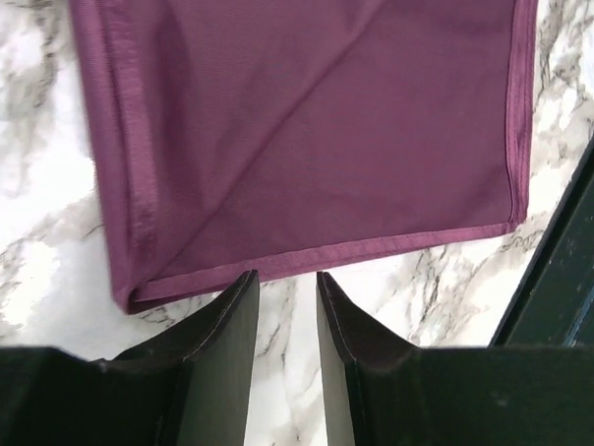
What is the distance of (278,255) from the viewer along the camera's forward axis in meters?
0.194

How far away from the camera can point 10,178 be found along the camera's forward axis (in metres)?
0.150

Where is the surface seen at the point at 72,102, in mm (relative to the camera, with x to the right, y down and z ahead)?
(-89, -48, 154)

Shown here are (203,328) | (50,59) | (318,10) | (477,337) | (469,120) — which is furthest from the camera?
(477,337)

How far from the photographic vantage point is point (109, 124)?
15.4 centimetres

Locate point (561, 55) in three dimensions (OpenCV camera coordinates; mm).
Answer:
(171, -108, 248)

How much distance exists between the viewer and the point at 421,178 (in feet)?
0.717

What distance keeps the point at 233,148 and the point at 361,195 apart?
0.073 m

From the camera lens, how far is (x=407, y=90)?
20.7 cm

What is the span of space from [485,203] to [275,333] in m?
0.148

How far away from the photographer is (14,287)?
156mm

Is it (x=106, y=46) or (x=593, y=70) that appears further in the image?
(x=593, y=70)

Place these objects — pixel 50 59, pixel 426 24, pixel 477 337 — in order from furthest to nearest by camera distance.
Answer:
pixel 477 337
pixel 426 24
pixel 50 59

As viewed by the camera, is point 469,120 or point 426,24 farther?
point 469,120

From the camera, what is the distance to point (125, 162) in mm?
154

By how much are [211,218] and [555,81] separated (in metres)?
0.237

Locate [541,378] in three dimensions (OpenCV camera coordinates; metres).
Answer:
(0.020, 0.013, 0.031)

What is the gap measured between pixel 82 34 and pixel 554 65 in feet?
0.881

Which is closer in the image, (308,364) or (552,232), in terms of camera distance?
(308,364)

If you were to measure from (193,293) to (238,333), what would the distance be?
68mm

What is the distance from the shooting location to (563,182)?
267 mm

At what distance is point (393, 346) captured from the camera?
77mm

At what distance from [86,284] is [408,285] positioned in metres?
0.172
